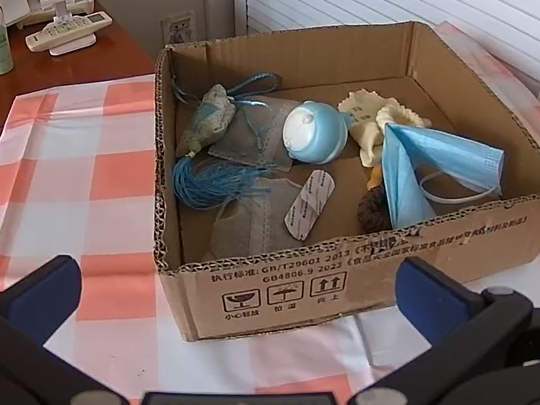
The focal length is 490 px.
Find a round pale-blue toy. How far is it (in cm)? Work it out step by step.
Location: (316, 132)
Endpoints: (283, 126), (346, 140)
Size in the image = sqrt((346 - 283)^2 + (140 - 126)^2) = 65 px
Actual size ≈ 4.8 cm
Depth = focal length * actual size / size in the image = 490 * 4.8 / 65 = 36.2 cm
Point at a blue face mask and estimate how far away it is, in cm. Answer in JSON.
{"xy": [433, 165], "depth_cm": 33.2}
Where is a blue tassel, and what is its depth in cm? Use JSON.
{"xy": [209, 119], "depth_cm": 37.7}
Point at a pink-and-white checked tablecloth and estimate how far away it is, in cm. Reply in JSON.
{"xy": [88, 165], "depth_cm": 41.3}
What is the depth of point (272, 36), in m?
0.43
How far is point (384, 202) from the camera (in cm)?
32.5
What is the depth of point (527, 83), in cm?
52.4
